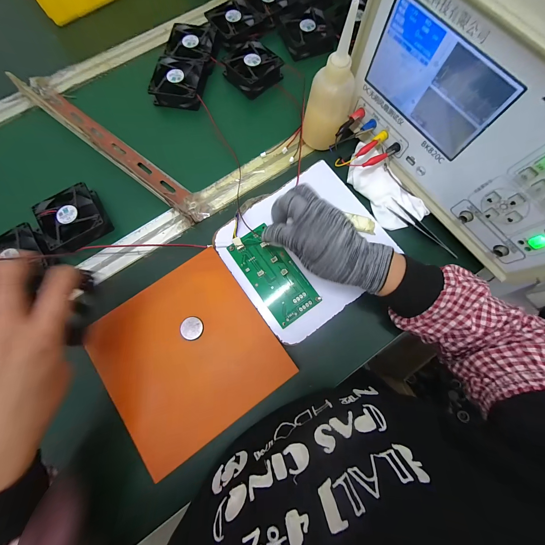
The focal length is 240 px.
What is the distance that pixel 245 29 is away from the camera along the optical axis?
1.429 feet

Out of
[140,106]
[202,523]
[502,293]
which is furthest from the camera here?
[502,293]

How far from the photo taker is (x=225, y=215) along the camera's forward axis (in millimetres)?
364

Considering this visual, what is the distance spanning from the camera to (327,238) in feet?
0.802

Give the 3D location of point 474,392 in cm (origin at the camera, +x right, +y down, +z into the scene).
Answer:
(21.9, 13.0, 25.7)

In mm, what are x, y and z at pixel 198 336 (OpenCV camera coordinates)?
(-94, 81, 302)

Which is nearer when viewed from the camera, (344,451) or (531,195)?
(344,451)

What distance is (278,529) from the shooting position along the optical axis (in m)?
0.182

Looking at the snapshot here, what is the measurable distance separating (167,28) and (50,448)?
0.690 metres

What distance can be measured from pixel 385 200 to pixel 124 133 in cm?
43.0

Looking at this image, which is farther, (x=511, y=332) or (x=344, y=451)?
(x=511, y=332)

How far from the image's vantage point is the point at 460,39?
0.725 feet

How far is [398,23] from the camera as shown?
9.96 inches

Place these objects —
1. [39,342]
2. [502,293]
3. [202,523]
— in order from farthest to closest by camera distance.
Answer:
[502,293], [202,523], [39,342]

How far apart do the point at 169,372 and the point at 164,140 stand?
362 mm

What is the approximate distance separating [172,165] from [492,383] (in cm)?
50.1

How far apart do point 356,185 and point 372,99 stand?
0.111 meters

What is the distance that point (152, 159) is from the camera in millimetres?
381

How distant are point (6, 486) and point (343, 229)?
352mm

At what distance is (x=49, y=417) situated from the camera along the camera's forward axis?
0.668 ft

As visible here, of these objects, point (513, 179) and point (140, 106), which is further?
point (140, 106)

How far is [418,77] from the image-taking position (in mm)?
267

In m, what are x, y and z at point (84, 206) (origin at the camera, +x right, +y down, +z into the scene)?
(-0.286, -0.100, 0.361)
